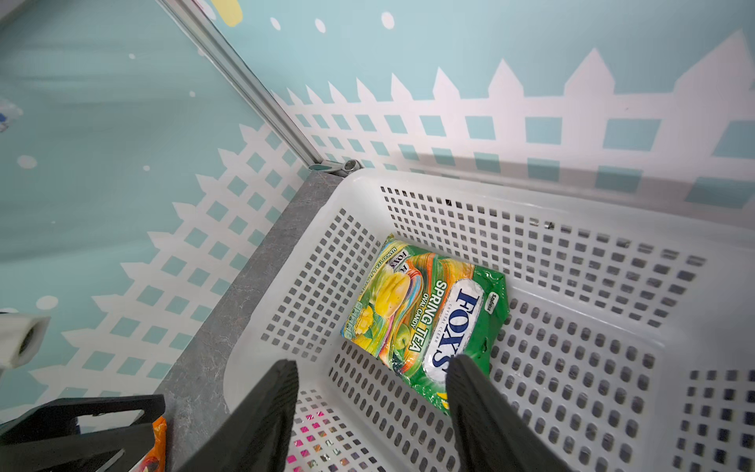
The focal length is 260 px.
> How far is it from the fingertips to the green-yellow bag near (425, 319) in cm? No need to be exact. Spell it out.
Nineteen centimetres.
